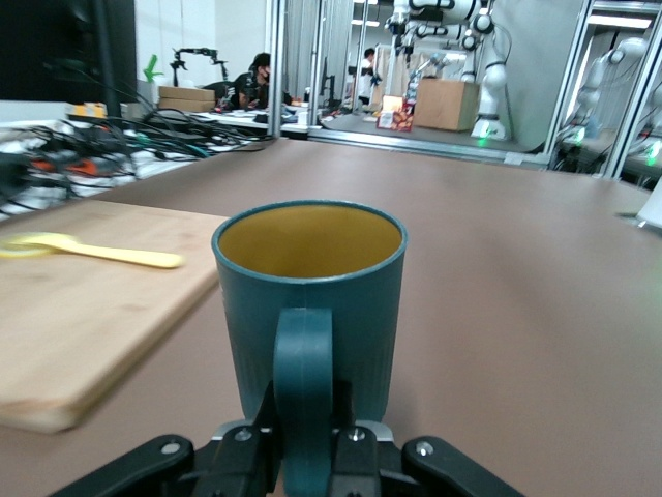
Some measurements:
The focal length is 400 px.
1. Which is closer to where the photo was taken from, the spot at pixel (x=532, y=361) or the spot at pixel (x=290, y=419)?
the spot at pixel (x=290, y=419)
